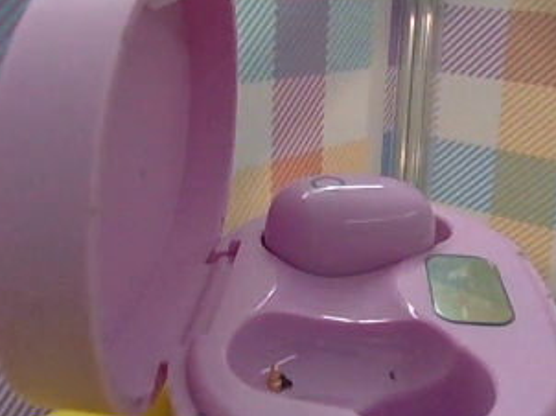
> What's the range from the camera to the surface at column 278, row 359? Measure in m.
0.072 m.
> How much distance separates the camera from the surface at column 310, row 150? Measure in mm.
833 mm.
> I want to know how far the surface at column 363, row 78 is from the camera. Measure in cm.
87.9 cm.
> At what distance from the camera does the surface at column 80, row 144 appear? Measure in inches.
1.9 in.
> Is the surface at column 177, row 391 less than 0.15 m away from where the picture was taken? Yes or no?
Yes.
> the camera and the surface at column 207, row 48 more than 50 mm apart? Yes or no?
Yes.
